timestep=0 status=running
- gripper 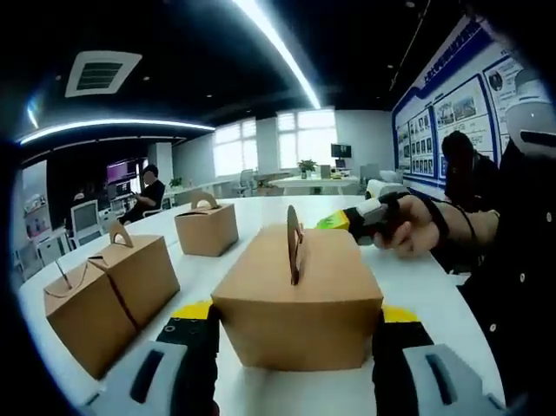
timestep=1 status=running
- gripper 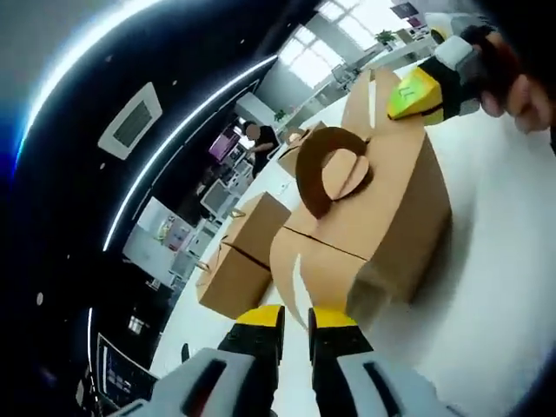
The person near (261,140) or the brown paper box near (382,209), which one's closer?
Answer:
The brown paper box.
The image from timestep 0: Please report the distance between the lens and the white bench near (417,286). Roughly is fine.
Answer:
0.2 meters.
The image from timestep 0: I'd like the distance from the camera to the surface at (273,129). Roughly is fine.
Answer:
4.6 meters.
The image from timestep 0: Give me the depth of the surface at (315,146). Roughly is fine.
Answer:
4.5 meters.
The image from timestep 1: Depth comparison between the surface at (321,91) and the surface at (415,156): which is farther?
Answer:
The surface at (321,91).
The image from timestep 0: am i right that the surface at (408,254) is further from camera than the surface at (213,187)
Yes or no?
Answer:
No.
